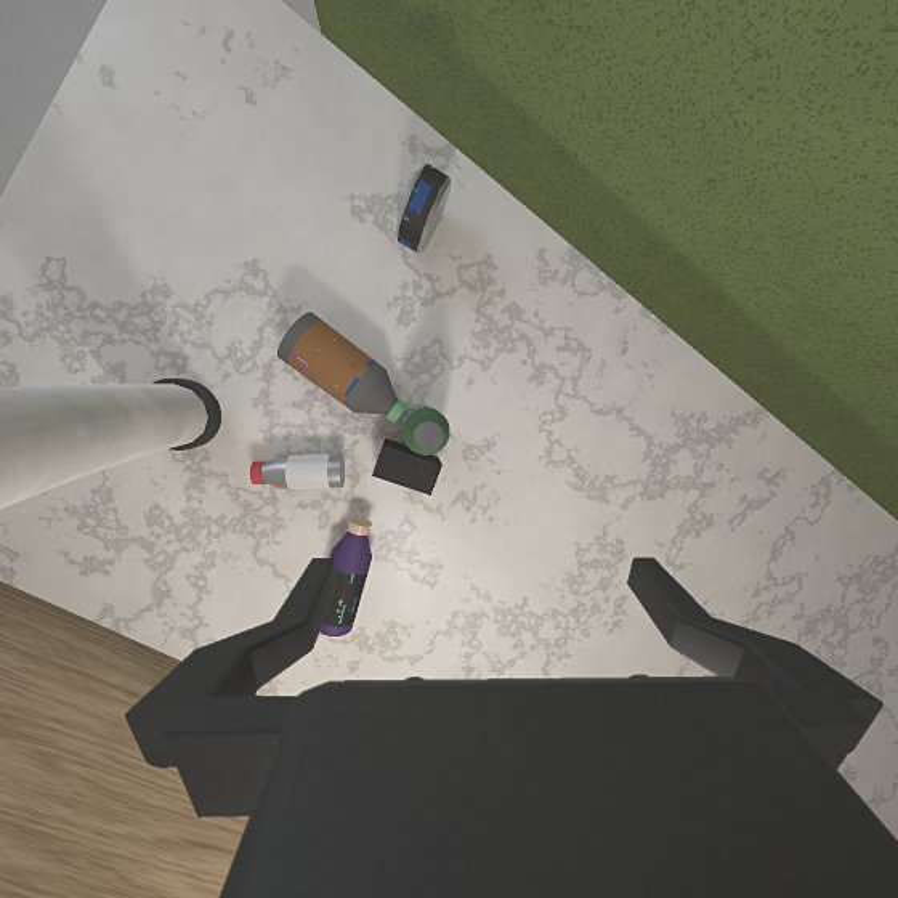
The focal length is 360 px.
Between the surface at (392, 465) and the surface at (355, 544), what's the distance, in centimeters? 11.9
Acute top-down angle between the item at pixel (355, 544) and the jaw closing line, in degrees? 74
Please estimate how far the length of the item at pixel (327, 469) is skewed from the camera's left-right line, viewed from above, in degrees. 0
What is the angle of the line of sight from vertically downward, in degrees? 12
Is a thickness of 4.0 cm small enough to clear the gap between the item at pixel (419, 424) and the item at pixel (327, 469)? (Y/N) Y
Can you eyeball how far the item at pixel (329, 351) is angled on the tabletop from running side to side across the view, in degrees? 38
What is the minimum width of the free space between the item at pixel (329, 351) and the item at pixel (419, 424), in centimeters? 0.6
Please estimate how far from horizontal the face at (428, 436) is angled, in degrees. 0
